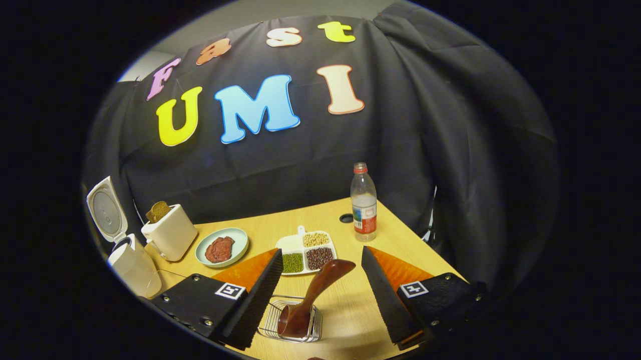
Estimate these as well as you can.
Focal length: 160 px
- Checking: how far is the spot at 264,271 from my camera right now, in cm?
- 9.9 cm
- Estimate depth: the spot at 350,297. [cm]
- 22.0 cm
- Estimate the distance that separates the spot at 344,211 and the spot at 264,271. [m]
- 0.446 m
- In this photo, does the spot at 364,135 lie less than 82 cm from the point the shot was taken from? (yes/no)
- Yes
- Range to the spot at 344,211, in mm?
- 527 mm
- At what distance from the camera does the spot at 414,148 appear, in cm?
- 58.4 cm
